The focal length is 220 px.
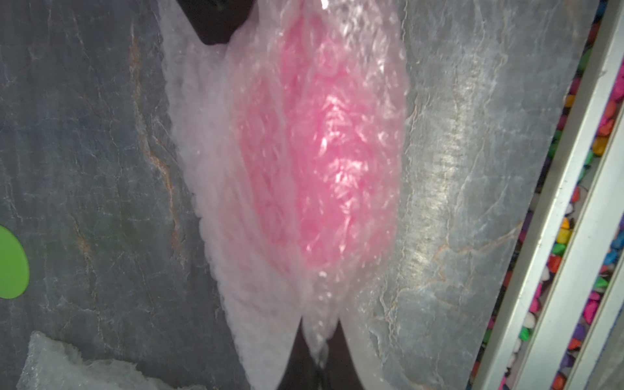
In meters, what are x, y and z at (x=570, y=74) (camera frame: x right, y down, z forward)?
(0.148, -0.064, 0.126)

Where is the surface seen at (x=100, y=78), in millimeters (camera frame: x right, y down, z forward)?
(-171, -86, 175)

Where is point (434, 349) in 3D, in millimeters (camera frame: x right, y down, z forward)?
(88, 107, 159)

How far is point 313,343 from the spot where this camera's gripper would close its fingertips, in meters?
0.024

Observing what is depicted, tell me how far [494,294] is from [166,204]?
0.827ft

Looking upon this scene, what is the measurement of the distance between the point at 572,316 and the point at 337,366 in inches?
7.32

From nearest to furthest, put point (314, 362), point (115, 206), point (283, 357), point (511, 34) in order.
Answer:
point (314, 362), point (511, 34), point (283, 357), point (115, 206)

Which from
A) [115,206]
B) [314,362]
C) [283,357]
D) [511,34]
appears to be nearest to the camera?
[314,362]

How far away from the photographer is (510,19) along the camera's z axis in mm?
127

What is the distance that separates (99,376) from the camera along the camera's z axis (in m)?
0.204

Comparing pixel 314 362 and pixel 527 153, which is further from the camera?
pixel 527 153

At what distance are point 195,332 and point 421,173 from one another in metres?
0.222

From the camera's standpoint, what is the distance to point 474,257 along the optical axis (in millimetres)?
147

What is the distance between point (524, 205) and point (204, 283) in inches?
9.38

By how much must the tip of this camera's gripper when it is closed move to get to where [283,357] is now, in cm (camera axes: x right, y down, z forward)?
(-2.3, 6.3, 6.6)

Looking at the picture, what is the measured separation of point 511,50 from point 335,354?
0.583ft

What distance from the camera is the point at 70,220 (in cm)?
19.9

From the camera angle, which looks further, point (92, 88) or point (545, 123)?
point (92, 88)

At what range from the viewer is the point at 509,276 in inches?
5.87

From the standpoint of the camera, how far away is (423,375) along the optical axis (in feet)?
0.535

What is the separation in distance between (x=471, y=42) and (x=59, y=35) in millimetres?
305

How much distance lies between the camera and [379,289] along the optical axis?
6.28 inches

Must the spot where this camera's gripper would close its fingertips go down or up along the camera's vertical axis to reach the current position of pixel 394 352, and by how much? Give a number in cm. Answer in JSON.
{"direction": "down", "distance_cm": 6.2}

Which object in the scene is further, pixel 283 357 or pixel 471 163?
pixel 283 357

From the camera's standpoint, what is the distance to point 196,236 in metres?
0.179

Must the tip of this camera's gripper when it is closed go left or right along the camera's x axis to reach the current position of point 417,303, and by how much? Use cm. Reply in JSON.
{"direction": "right", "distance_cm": 7.4}

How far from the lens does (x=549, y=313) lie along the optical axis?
14.6 cm
